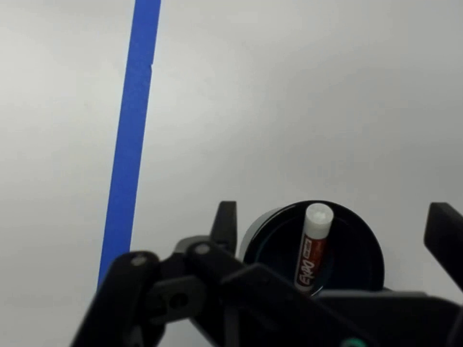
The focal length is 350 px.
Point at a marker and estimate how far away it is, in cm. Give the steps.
Location: (320, 215)
Edge pixels: (300, 244), (323, 250)
Size in the image = √((323 − 300)² + (250 − 244)²) = 24 px
Real size ≈ 1.7 cm
Depth = focal length × real size ÷ size in the image = 350 × 1.7 ÷ 24 = 24.8 cm
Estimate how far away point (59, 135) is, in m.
0.319
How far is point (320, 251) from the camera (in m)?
0.256
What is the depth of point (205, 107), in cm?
33.9
